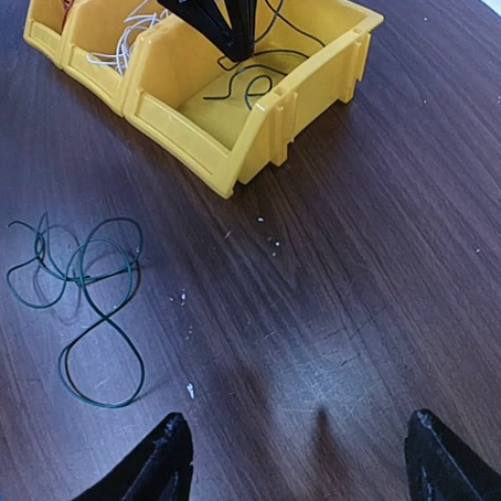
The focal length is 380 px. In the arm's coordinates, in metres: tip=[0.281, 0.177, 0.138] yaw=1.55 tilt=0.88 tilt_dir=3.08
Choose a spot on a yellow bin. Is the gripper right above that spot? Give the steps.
Yellow bin: at (245, 147)
Going straight down, the gripper lands at: (288, 420)
Gap right in the picture: about -0.027 m
Gap up in the picture: about 0.153 m
Picture right, in the arm's axes = (cos(yaw), sin(yaw)) = (cos(1.55), sin(1.55)) = (0.021, 1.000)
Picture up, in the arm's axes = (-sin(yaw), cos(yaw)) = (-1.000, 0.021)
Move = gap right * picture right + gap up * picture up = -0.027 * (0.021, 1.000) + 0.153 * (-1.000, 0.021) = (-0.154, -0.024) m
Goal = tip + move = (0.281, 0.177) + (-0.154, -0.024) = (0.127, 0.153) m
Length of the move = sqrt((-0.154)^2 + (-0.024)^2) = 0.156 m
Lined up (within 0.02 m)? 0.156 >= 0.02, so no
